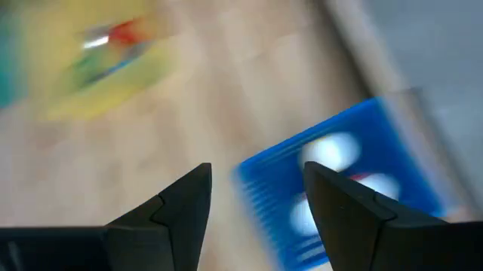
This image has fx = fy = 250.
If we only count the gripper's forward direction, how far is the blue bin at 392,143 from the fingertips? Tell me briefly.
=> That'd be 11.5cm.
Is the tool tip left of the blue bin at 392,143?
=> yes
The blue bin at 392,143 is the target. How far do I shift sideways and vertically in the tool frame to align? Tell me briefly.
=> Move 13.2cm to the right and 3.3cm down.
